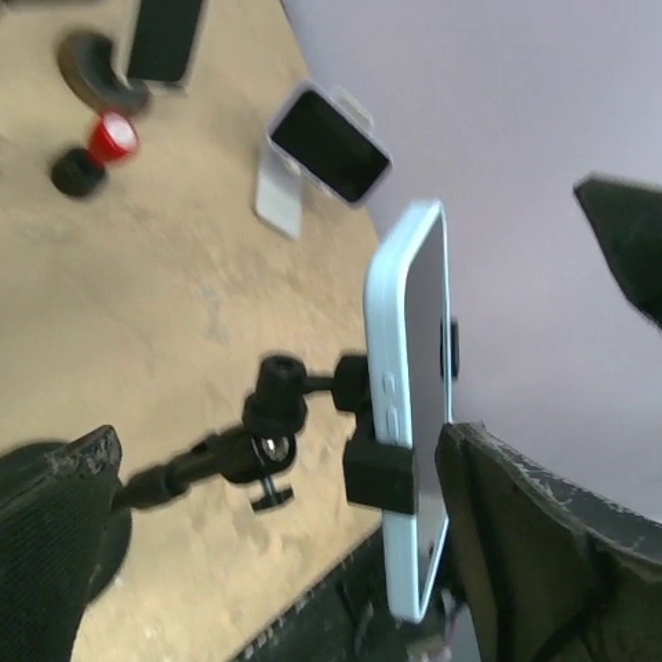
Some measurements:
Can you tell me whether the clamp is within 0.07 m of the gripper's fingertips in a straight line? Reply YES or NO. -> YES.
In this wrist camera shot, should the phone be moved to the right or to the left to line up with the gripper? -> left
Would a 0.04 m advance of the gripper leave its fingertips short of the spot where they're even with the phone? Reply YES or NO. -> NO.
